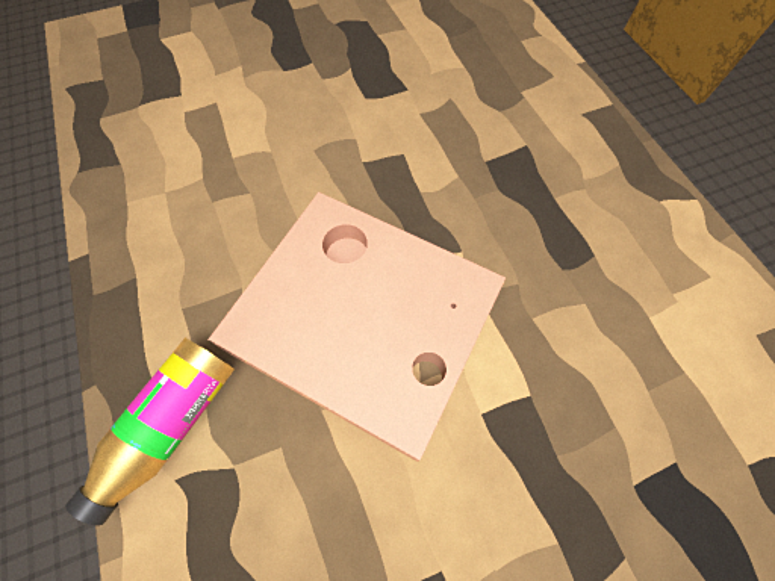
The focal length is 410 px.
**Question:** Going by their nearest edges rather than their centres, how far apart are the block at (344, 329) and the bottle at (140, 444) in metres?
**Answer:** 0.009 m.

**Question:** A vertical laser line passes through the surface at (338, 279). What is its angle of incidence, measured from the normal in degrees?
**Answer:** 0 degrees.

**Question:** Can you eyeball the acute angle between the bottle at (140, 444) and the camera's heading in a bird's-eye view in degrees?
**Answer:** 30 degrees.

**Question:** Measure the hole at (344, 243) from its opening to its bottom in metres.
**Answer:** 0.025 m.

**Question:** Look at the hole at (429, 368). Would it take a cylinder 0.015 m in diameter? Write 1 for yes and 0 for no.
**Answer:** 1

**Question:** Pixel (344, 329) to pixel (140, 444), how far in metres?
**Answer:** 0.173 m.

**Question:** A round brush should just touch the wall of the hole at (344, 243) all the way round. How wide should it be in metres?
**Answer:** 0.043 m.

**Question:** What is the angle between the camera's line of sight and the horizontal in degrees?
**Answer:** 66 degrees.

